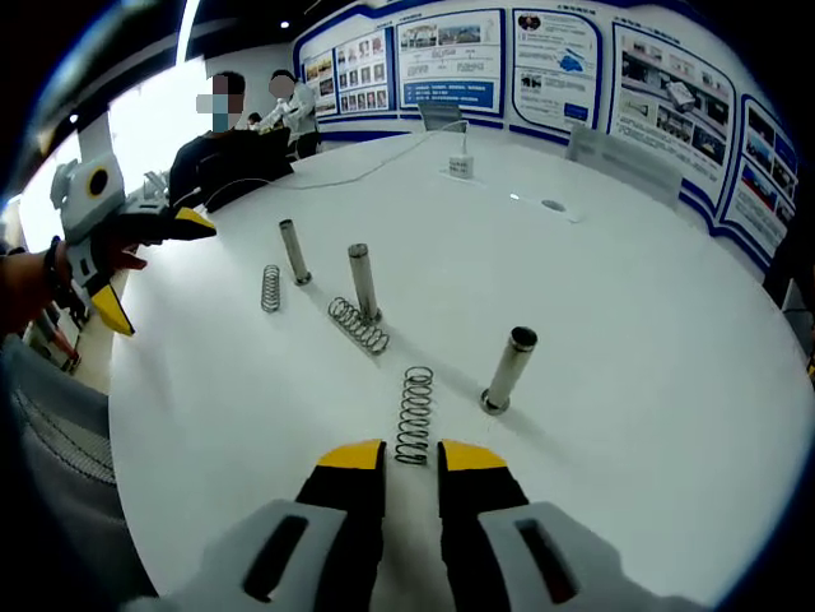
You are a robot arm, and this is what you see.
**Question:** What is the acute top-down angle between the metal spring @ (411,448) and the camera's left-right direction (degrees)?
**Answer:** 84

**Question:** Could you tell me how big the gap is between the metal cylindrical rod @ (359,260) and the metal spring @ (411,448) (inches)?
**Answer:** 1.8

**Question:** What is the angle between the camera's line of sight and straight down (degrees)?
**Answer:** 46

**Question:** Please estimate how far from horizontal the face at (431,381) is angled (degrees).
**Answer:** 0

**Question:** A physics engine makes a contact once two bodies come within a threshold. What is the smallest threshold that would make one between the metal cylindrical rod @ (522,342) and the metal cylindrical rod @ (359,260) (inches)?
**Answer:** 3.4

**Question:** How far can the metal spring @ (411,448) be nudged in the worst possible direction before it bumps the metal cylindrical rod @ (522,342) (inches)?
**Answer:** 1.1

